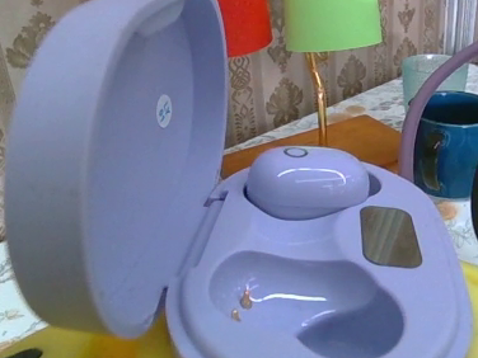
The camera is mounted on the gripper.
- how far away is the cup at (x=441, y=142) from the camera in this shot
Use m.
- 0.457 m
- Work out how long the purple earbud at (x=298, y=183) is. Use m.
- 0.021 m
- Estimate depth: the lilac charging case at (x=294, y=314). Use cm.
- 6.4 cm
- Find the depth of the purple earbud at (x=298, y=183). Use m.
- 0.081 m
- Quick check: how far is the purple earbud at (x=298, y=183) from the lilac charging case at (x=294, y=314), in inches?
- 0.9 in
